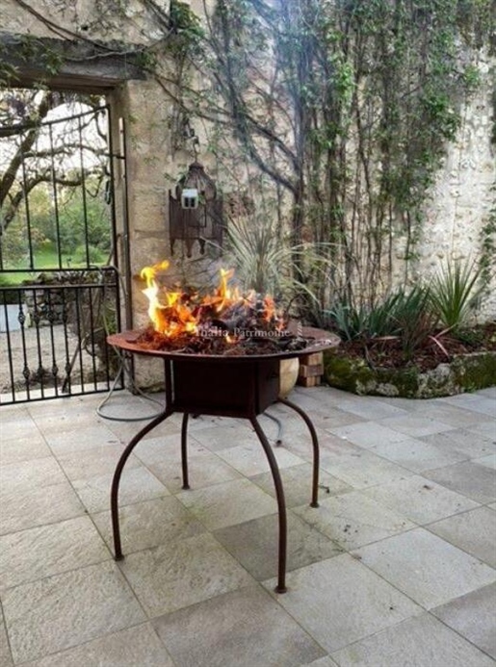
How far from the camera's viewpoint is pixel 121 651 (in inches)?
55.0

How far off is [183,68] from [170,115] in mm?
322

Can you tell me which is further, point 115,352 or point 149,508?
point 115,352

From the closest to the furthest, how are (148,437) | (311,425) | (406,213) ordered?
(311,425) → (148,437) → (406,213)

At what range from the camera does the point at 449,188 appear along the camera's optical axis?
4973 millimetres

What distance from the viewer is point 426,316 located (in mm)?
4102

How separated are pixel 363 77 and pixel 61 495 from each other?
3.95 metres

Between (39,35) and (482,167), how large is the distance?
4.14 metres

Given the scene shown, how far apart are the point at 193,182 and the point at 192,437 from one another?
173cm

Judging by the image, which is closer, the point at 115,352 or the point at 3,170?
the point at 115,352

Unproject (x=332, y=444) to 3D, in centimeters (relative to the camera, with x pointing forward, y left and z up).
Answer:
(289, -47, -62)

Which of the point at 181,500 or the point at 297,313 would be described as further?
the point at 297,313

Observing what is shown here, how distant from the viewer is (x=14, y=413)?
11.3 ft

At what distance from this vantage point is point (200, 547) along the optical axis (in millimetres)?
1900

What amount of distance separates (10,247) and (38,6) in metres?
2.42

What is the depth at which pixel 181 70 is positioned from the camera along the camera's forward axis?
11.6 ft

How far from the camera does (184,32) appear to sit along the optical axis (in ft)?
11.3

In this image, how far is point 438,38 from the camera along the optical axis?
14.9ft

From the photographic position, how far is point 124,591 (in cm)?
165

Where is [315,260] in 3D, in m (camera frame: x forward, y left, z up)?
(4.29, -0.56, 0.61)

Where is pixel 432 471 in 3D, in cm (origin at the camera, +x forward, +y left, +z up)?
(253, -91, -67)

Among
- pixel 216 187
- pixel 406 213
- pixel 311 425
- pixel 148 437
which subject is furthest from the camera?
pixel 406 213

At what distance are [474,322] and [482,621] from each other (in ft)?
14.0
